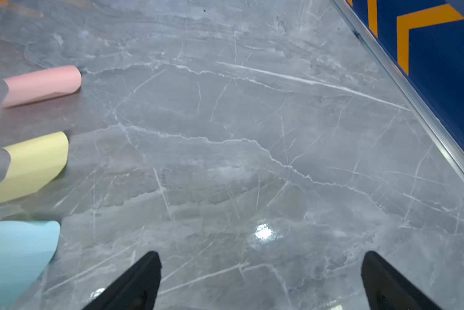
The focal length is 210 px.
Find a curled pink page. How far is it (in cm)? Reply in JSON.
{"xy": [49, 83], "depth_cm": 22.9}
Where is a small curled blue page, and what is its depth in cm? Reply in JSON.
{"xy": [22, 249], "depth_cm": 16.9}
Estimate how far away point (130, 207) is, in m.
0.186
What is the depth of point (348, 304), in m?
0.160
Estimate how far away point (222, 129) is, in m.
0.221
